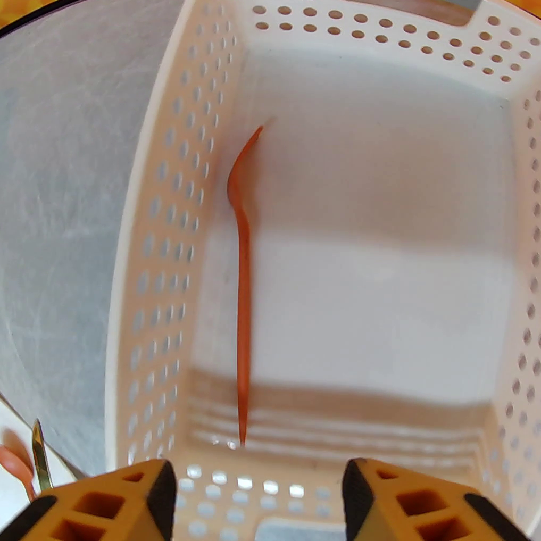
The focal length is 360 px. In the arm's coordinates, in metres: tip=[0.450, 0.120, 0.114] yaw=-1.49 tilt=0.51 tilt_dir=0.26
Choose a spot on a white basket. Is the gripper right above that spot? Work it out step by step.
White basket: pixel (415, 184)
Going straight down, the gripper lands at: (275, 381)
Offset right in the picture ≈ 0.082 m
Offset up in the picture ≈ 0.111 m
Picture right, in the arm's axes = (cos(yaw), sin(yaw)) = (cos(-1.49), sin(-1.49)) = (0.081, -0.997)
Picture up, in the arm's axes = (-sin(yaw), cos(yaw)) = (0.997, 0.081)
Move = offset right × picture right + offset up × picture up = 0.082 × (0.081, -0.997) + 0.111 × (0.997, 0.081) = (0.117, -0.073) m
Target = tip + move = (0.450, 0.120) + (0.117, -0.073) = (0.567, 0.047) m
Length of the move = √(0.117² + (-0.073)²) = 0.138 m
Lined up (within 0.02 m)? 0.138 ≥ 0.02, so no
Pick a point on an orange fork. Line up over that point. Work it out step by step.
Orange fork: pixel (233, 179)
Going straight down, the gripper lands at: (275, 381)
Offset right in the picture ≈ -0.022 m
Offset up in the picture ≈ 0.113 m
Picture right, in the arm's axes = (cos(yaw), sin(yaw)) = (cos(-1.49), sin(-1.49)) = (0.081, -0.997)
Picture up, in the arm's axes = (-sin(yaw), cos(yaw)) = (0.997, 0.081)
Move = offset right × picture right + offset up × picture up = -0.022 × (0.081, -0.997) + 0.113 × (0.997, 0.081) = (0.111, 0.031) m
Target = tip + move = (0.450, 0.120) + (0.111, 0.031) = (0.561, 0.151) m
Length of the move = √(0.111² + 0.031²) = 0.115 m
Lined up to begin with (within 0.02 m)? 0.115 ≥ 0.02, so no
